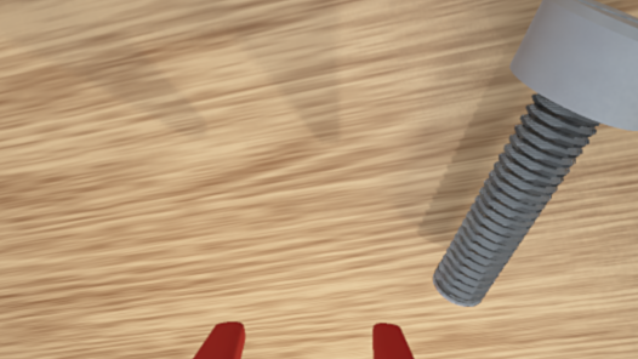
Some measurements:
the bolt offset from the fingertips along pointing direction:
0.023 metres
distance, fingertips to the spot at pixel column 455, row 11:
0.096 metres
sideways offset of the bolt from fingertips:
Right by 0.063 metres
